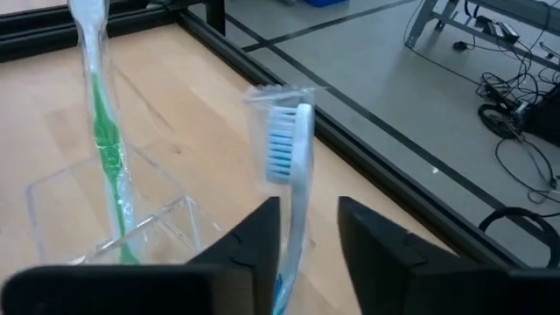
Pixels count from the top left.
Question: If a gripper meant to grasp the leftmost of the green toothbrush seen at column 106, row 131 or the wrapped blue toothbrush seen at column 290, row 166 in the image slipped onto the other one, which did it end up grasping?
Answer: the wrapped blue toothbrush

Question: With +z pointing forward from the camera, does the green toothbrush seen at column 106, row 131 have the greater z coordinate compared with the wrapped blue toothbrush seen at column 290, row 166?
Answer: yes

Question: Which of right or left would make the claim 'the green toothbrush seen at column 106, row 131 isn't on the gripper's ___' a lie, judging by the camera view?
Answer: left

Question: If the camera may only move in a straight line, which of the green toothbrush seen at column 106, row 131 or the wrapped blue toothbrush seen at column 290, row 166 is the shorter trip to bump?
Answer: the wrapped blue toothbrush

